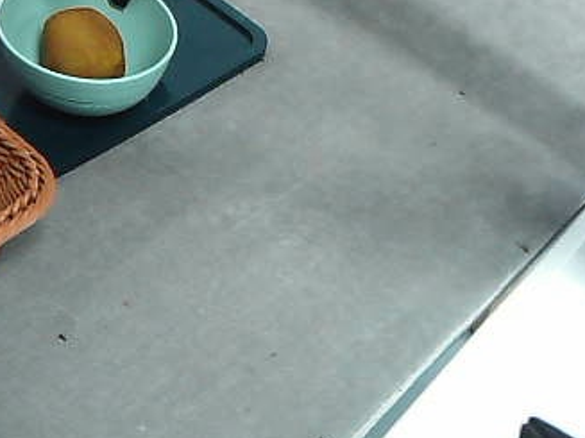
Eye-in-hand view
Is the orange-brown fruit farther from the right or left edge of the photo? Answer: Right.
Which way should the camera pan to push the orange-brown fruit out of the frame as quickly as possible: left or right? Answer: Right.
